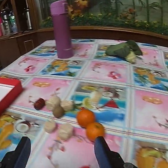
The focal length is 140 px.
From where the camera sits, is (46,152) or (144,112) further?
(144,112)

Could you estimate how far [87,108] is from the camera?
0.923ft

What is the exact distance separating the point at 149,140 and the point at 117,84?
0.589 feet

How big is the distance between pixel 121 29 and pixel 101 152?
1311 millimetres

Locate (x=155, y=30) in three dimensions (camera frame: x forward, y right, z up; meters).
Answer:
(1.155, 0.725, 0.546)

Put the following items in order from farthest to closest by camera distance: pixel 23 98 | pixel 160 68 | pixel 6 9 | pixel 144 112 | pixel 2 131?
pixel 6 9 > pixel 160 68 > pixel 23 98 > pixel 144 112 > pixel 2 131

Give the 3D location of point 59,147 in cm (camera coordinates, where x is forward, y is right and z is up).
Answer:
(20.2, -3.8, -10.1)

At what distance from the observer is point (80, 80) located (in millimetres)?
373

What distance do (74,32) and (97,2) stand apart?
41.0cm

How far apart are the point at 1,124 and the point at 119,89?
0.286 m

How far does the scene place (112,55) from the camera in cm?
54.2

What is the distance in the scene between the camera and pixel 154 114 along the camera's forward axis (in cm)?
26.0

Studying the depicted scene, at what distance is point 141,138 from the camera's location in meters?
0.212

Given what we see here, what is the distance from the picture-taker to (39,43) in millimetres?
1542

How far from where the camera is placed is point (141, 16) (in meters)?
1.167

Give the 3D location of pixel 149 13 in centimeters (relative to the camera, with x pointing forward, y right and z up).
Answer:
(113.4, 67.1, 72.0)

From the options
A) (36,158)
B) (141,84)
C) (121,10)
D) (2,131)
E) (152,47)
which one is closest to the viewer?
(36,158)

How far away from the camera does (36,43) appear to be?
153.6 centimetres

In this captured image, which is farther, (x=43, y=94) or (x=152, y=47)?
(x=152, y=47)

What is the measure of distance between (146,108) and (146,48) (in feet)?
1.203

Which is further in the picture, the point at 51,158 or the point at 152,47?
the point at 152,47

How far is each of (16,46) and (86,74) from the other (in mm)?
1384

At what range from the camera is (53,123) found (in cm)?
22.9
